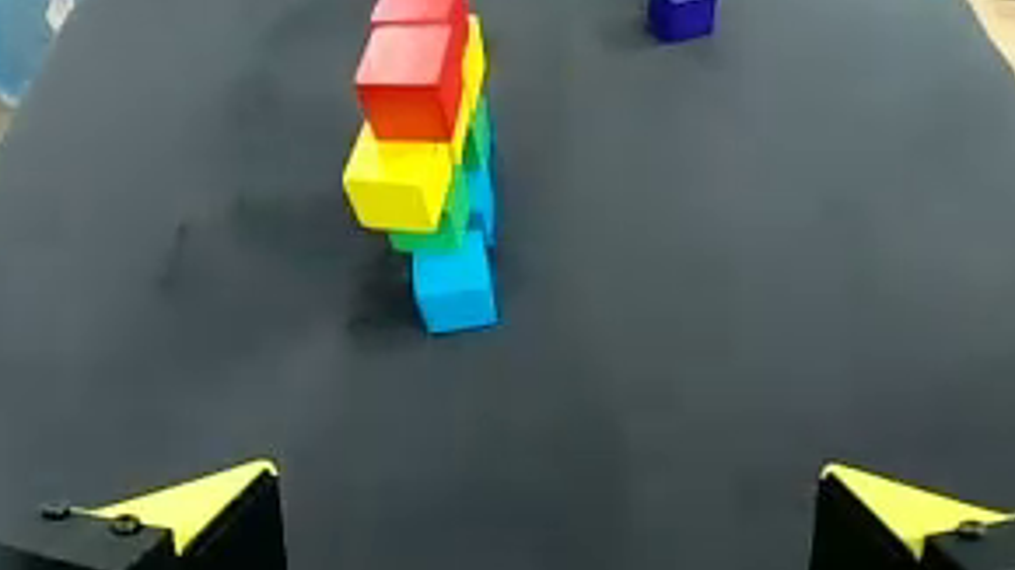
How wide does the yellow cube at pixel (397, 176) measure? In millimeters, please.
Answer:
Looks like 38 millimeters.
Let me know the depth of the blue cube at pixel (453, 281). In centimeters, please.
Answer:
Around 29.6 centimeters.
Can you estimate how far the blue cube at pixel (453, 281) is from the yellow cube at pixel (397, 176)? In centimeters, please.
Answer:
Straight line: 5.9 centimeters.
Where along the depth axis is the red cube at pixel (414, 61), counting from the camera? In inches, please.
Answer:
9.8 inches.
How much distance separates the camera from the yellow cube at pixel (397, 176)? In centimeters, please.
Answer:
It's about 25.6 centimeters away.
